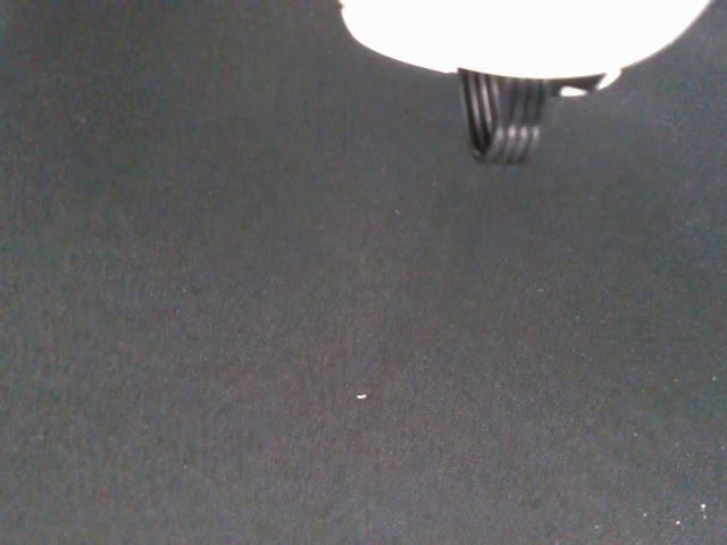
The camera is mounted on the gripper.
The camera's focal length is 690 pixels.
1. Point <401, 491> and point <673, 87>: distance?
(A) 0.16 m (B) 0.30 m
A
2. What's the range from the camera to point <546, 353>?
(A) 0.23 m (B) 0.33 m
A
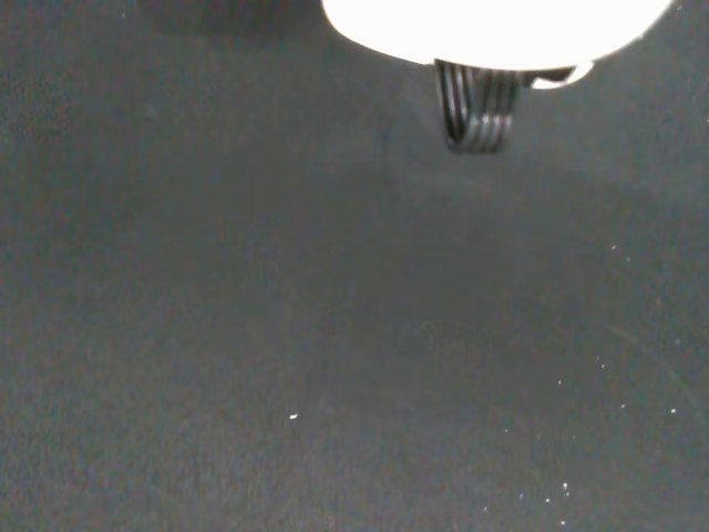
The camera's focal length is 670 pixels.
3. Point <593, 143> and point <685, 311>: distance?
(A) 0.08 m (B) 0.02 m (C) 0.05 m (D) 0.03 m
A
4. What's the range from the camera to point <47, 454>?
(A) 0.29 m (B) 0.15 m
A
